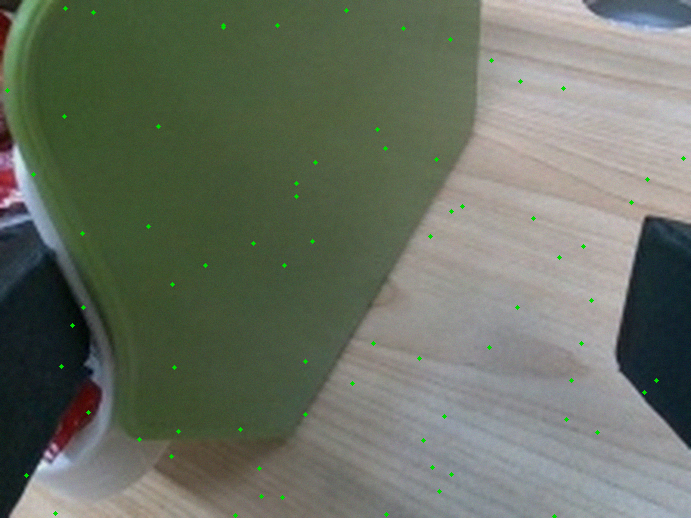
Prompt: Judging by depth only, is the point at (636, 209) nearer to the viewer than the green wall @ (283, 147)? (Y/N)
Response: N.

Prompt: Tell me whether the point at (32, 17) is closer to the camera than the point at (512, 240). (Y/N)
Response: Y.

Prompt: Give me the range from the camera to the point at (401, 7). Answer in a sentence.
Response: The estimated depth of the point at (401, 7) from the camera is 14.0 cm.

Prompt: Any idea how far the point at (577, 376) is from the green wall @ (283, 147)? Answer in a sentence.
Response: A string stretched from the point at (577, 376) to the green wall @ (283, 147) would measure 10.1 cm.

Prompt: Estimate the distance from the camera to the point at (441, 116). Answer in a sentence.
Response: In this image, the depth of the point at (441, 116) is roughly 18.9 cm.

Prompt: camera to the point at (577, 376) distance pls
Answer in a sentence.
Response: The z-distance from the camera to the point at (577, 376) is 17.3 cm.

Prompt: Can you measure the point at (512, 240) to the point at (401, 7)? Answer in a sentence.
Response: The point at (512, 240) and the point at (401, 7) sit about 8.4 cm from each other.

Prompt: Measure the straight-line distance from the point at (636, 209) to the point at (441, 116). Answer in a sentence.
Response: The point at (636, 209) and the point at (441, 116) sit about 6.4 cm from each other.

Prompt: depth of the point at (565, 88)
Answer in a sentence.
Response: The estimated depth of the point at (565, 88) from the camera is 23.6 cm.

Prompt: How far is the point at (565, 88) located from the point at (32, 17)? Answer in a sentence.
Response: As the crow flies, the point at (565, 88) to the point at (32, 17) is 20.6 cm.

